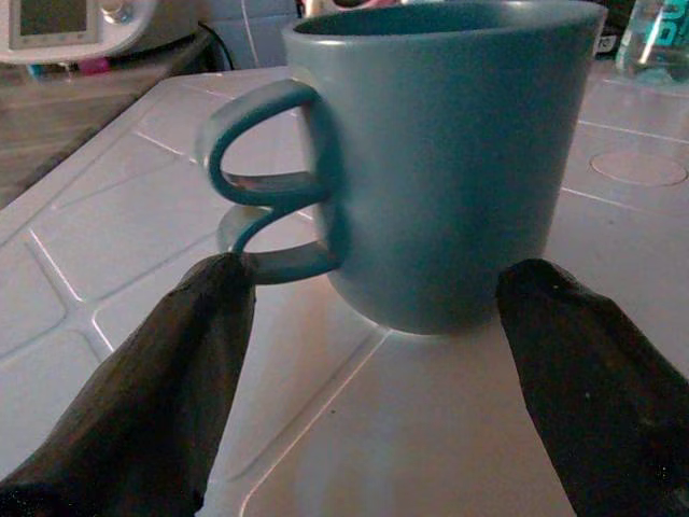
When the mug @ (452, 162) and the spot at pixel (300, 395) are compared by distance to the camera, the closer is the mug @ (452, 162).
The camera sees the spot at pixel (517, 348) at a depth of ninety-three millimetres.
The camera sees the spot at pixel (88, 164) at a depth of three hundred eleven millimetres.
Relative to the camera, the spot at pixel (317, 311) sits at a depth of one hundred fifty-eight millimetres.
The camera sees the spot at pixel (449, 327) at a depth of one hundred forty-three millimetres.
